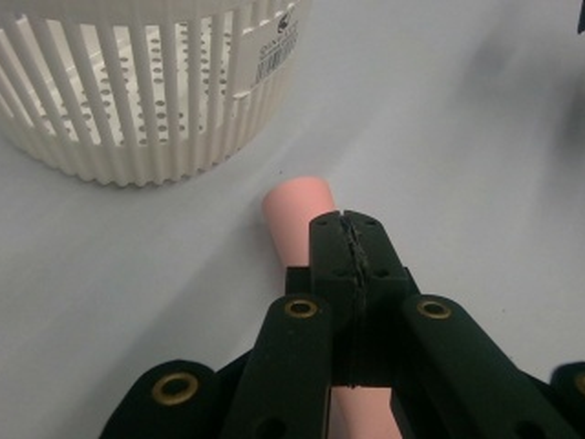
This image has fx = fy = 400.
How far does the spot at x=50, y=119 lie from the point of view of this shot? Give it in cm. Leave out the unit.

13.9

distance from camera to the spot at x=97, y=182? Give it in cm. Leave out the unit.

17.8

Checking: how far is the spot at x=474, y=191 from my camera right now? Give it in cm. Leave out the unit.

22.1

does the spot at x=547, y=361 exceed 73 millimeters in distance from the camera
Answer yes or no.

Yes.

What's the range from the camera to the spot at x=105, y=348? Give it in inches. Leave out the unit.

5.7

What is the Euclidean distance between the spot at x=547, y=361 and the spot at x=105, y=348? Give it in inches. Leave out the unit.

7.4

